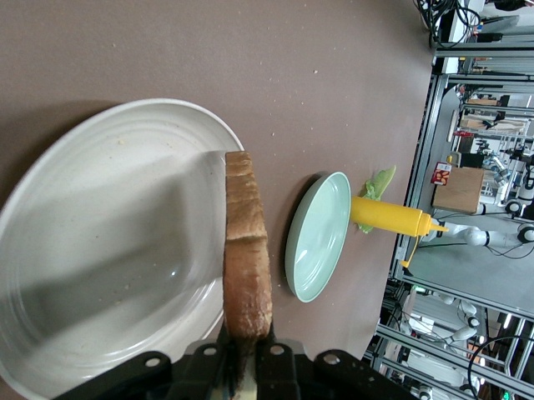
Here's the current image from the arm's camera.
Check whether the width of the slice is under 0.04 m. True or false?
True.
Compute the norm of the vector from the slice seen at x=247, y=262 to the plate seen at x=100, y=275. I need it in m. Number only.
0.120
